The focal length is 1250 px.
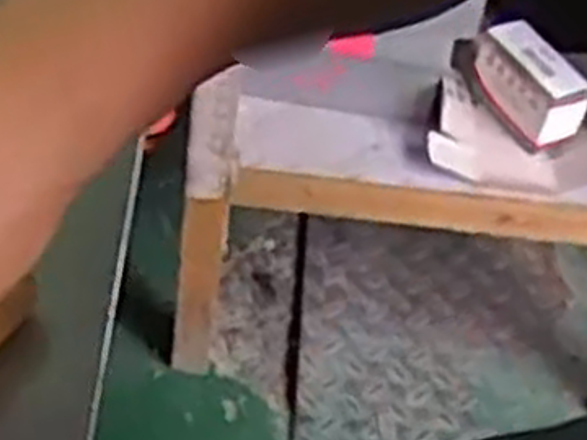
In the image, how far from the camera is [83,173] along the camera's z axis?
311 millimetres

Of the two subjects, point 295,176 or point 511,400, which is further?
point 511,400

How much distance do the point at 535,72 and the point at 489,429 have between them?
401 mm

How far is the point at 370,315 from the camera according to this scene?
4.335ft

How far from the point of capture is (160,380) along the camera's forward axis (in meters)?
1.228

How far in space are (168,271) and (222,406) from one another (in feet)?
0.468

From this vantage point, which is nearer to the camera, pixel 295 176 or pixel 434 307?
pixel 295 176

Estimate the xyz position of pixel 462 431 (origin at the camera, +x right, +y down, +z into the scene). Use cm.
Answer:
(16.6, 21.0, 128.4)

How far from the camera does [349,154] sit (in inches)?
43.02

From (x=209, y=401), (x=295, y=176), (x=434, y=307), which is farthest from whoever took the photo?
(x=434, y=307)

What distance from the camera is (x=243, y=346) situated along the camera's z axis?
4.203 feet

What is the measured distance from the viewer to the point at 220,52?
1.106 feet

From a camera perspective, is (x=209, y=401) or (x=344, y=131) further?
(x=209, y=401)

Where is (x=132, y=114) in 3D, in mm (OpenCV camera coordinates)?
(-40, -27, 314)

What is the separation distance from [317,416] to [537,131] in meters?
0.350

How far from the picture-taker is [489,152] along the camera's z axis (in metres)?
1.071

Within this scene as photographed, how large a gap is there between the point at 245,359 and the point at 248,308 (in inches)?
2.54

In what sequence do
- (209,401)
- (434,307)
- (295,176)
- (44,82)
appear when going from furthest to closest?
(434,307) → (209,401) → (295,176) → (44,82)

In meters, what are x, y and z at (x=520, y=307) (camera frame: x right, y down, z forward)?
(0.237, 0.092, 1.362)

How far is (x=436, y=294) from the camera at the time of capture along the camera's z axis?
1.361m

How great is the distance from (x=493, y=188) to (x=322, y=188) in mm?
140

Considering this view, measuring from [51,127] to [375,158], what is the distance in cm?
81.4

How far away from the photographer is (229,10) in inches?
12.94
